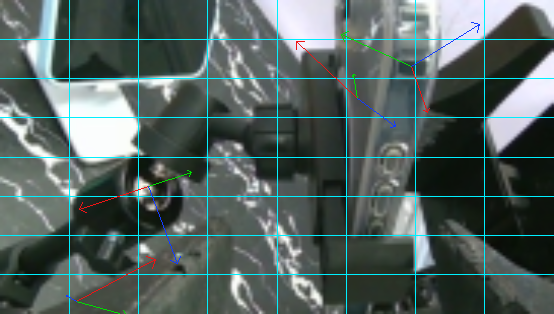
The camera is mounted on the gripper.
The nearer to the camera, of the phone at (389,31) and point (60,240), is the phone at (389,31).
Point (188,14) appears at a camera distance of 44.8 cm.
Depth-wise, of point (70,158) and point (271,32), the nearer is point (70,158).
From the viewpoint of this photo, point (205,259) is 11.9 cm away.
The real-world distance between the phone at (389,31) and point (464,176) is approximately 13.5 cm.
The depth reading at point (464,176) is 21.9 cm.
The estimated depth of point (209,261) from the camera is 12.2 cm.
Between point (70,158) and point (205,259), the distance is 35.2 cm.
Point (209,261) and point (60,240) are 10.4 cm apart.
